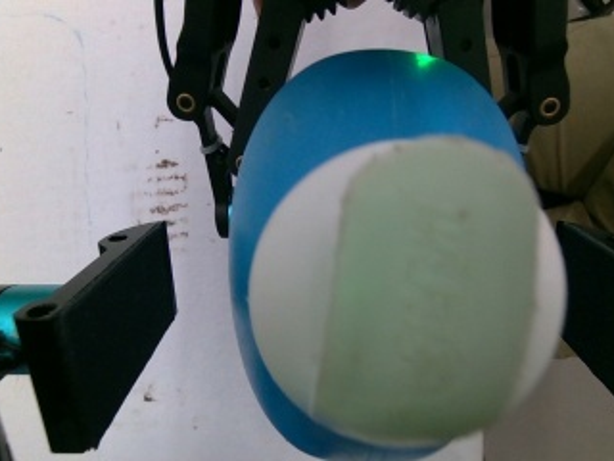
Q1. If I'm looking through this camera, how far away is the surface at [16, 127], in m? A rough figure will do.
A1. 0.33

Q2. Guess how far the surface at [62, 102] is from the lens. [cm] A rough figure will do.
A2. 32

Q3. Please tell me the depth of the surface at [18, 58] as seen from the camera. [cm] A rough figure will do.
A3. 33

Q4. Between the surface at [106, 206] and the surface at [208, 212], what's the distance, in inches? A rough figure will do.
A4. 3

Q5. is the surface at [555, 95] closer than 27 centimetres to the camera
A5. yes

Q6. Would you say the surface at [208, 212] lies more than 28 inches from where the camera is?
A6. no

